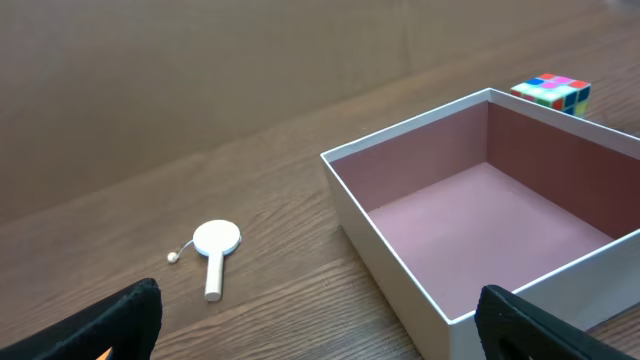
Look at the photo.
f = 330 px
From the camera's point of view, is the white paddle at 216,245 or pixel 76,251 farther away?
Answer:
pixel 76,251
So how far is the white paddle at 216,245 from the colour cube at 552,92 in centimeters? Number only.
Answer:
40.7
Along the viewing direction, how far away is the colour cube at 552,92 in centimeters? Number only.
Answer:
35.9
